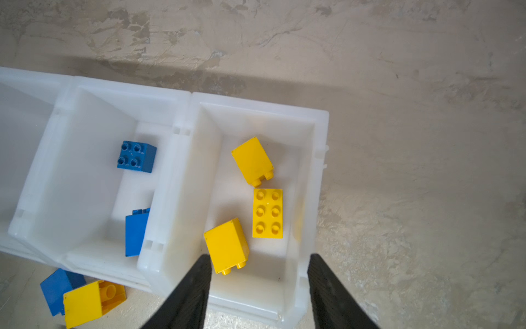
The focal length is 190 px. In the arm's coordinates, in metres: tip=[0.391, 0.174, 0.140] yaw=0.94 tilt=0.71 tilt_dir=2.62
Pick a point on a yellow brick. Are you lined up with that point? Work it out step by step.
Yellow brick: pixel (267, 209)
Spot straight below the gripper: (267, 238)
Gap right in the image: about 0.001 m
Gap up in the image: about 0.027 m
Image right, in the arm's axes = (cos(yaw), sin(yaw)) = (cos(0.94), sin(0.94)) = (0.590, 0.808)
Image up, in the arm's axes = (-sin(yaw), cos(yaw)) = (-0.808, 0.590)
Move = gap right * image right + gap up * image up = 0.001 * (0.590, 0.808) + 0.027 * (-0.808, 0.590) = (-0.021, 0.017) m
New position = tip + move = (0.391, 0.174) + (-0.021, 0.017) = (0.370, 0.191) m
Length of the move = sqrt((-0.021)^2 + 0.017^2) = 0.027 m
Lined up (within 0.02 m)? 0.027 >= 0.02, so no
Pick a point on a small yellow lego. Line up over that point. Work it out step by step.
Small yellow lego: pixel (225, 239)
Spot straight below the gripper: (267, 238)
Gap right in the image: about -0.040 m
Gap up in the image: about 0.001 m
Image right, in the arm's axes = (cos(yaw), sin(yaw)) = (cos(0.94), sin(0.94)) = (0.590, 0.808)
Image up, in the arm's axes = (-sin(yaw), cos(yaw)) = (-0.808, 0.590)
Move = gap right * image right + gap up * image up = -0.040 * (0.590, 0.808) + 0.001 * (-0.808, 0.590) = (-0.024, -0.032) m
New position = tip + move = (0.391, 0.174) + (-0.024, -0.032) = (0.367, 0.142) m
Length of the move = sqrt((-0.024)^2 + (-0.032)^2) = 0.040 m
Lined up to begin with (within 0.02 m)? 0.040 >= 0.02, so no
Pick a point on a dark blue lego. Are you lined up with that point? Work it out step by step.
Dark blue lego: pixel (137, 153)
Spot straight below the gripper: (267, 238)
Gap right in the image: about -0.151 m
Gap up in the image: about 0.089 m
Image right, in the arm's axes = (cos(yaw), sin(yaw)) = (cos(0.94), sin(0.94)) = (0.590, 0.808)
Image up, in the arm's axes = (-sin(yaw), cos(yaw)) = (-0.808, 0.590)
Move = gap right * image right + gap up * image up = -0.151 * (0.590, 0.808) + 0.089 * (-0.808, 0.590) = (-0.161, -0.069) m
New position = tip + move = (0.391, 0.174) + (-0.161, -0.069) = (0.230, 0.105) m
Length of the move = sqrt((-0.161)^2 + (-0.069)^2) = 0.175 m
Lined up (within 0.02 m)? 0.175 >= 0.02, so no
